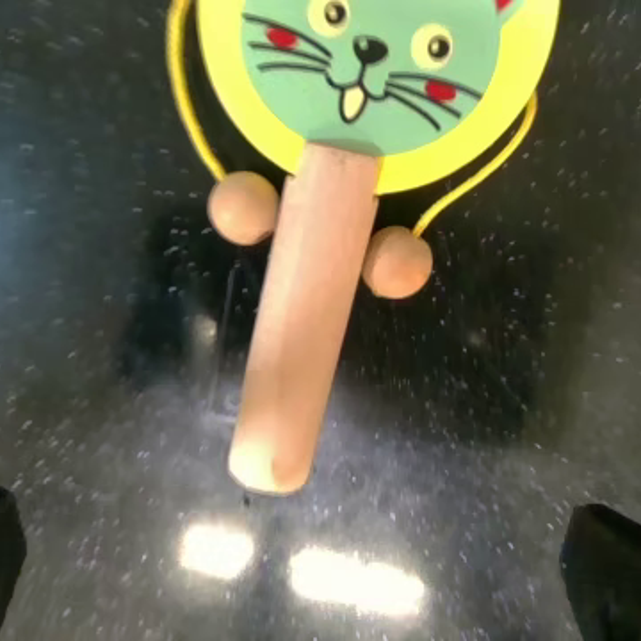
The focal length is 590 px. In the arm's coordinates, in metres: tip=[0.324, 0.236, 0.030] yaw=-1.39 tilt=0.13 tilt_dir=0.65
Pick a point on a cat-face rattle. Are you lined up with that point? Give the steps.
Cat-face rattle: pixel (330, 216)
Going straight down, the gripper lands at: (302, 495)
Error right in the picture ≈ 0.003 m
Error up in the picture ≈ 0.048 m
Picture right, in the arm's axes = (cos(yaw), sin(yaw)) = (cos(-1.39), sin(-1.39)) = (0.180, -0.984)
Picture up, in the arm's axes = (-sin(yaw), cos(yaw)) = (0.984, 0.180)
Move = error right × picture right + error up × picture up = 0.003 × (0.180, -0.984) + 0.048 × (0.984, 0.180) = (0.048, 0.006) m
Goal = tip + move = (0.324, 0.236) + (0.048, 0.006) = (0.372, 0.242) m
Length of the move = √(0.048² + 0.006²) = 0.048 m
Lined up (within 0.02 m)? 0.048 ≥ 0.02, so no
